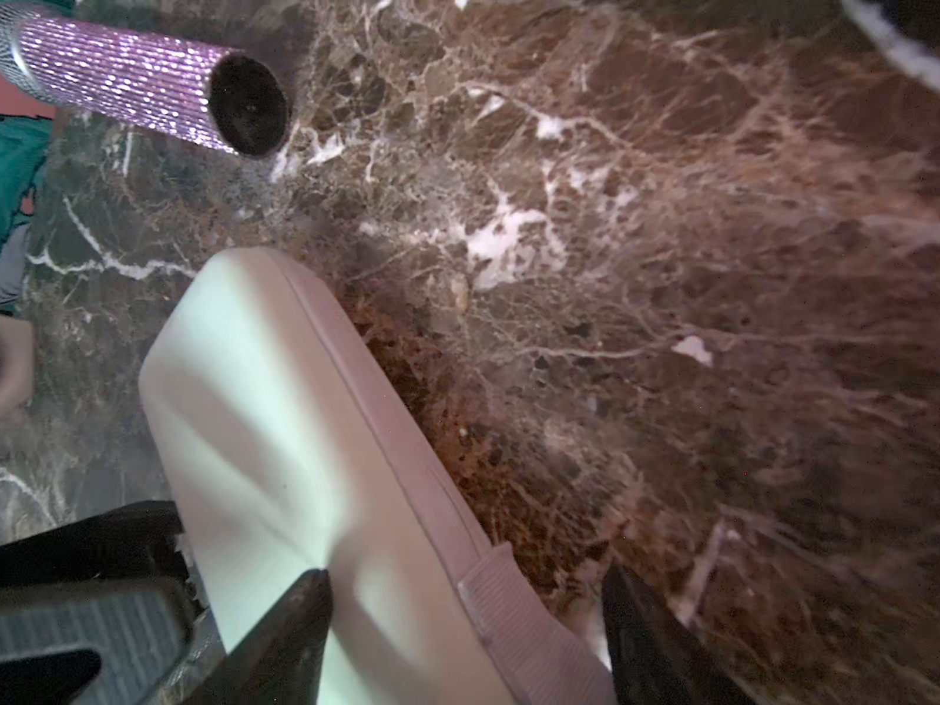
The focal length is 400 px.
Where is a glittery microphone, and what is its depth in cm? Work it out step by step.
Location: (134, 86)
Edge pixels: (127, 122), (147, 32)
Size in pixels = √((147 − 127)² + (122 − 32)²) = 92 px
Actual size ≈ 4.4 cm
Distance from the camera = focal length × actual size / size in pixels = 400 × 4.4 / 92 = 19.1 cm
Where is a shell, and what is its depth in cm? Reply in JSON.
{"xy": [269, 427], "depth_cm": 10.8}
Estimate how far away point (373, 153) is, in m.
0.156
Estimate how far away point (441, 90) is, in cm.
14.3
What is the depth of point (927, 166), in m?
0.086
